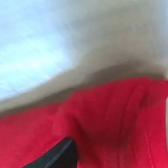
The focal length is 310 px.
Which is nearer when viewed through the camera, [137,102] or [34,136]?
[137,102]

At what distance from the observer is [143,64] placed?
0.165 meters

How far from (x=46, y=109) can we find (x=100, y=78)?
0.122 ft

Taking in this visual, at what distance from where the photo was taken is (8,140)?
0.189m

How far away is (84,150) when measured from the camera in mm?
174

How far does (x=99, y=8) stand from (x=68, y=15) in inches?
0.63

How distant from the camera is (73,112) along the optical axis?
0.168 meters

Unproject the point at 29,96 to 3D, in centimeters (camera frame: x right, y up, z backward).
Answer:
(-3.0, -0.8, -18.4)

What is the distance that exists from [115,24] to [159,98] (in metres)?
0.047

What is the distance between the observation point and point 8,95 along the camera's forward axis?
0.185m

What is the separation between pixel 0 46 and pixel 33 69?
20 mm

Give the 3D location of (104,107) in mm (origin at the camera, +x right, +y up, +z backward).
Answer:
(11, -13, -165)

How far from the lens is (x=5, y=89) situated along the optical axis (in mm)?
183

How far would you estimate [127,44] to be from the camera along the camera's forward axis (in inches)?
6.32

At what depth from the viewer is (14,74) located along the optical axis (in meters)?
0.178

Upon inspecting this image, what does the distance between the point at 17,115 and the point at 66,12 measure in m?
0.070

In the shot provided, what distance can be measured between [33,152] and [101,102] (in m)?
0.055

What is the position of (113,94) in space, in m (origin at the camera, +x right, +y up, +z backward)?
(0.016, -0.006, -0.162)

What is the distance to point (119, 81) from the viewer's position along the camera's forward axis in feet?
0.539

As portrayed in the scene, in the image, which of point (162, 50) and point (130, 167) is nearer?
point (162, 50)
